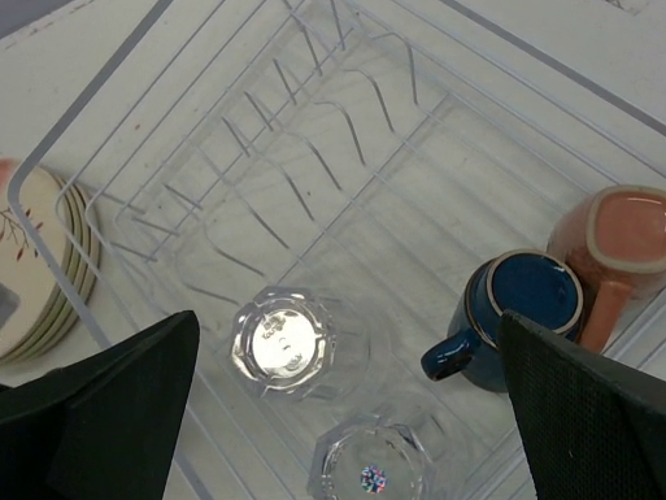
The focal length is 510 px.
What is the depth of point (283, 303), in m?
0.288
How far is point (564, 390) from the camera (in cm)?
10.1
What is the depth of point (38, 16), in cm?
63.4
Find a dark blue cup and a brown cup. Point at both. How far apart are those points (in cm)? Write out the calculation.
Dark blue cup: pixel (532, 283), depth ≈ 26.4 cm
Brown cup: pixel (621, 238), depth ≈ 24.2 cm
Difference across the image ≈ 4.1 cm
Depth difference = 26.4 - 24.2 = 2.2 cm
Straight-line distance = sqrt(difference across the image^2 + depth difference^2) = sqrt(4.1^2 + 2.2^2) = 4.7 cm
